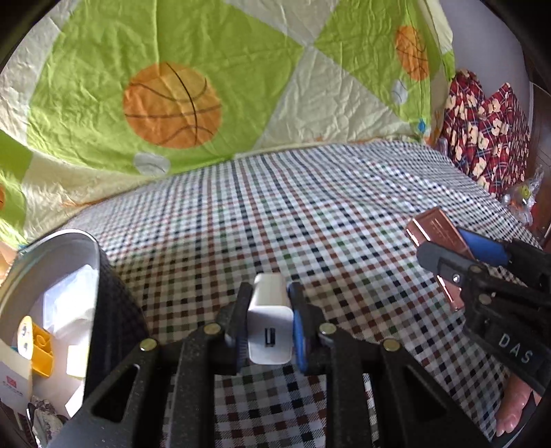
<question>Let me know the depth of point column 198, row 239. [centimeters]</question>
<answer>22.1 cm</answer>
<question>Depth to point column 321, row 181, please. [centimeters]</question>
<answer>29.7 cm</answer>
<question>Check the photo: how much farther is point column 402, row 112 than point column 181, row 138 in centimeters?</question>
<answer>7.4 cm</answer>
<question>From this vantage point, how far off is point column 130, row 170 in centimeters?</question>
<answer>31.1 cm</answer>
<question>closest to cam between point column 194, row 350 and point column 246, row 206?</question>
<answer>point column 194, row 350</answer>
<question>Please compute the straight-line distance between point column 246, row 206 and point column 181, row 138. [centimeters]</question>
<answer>17.5 cm</answer>
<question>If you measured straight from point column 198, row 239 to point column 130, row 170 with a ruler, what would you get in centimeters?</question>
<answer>23.4 cm</answer>
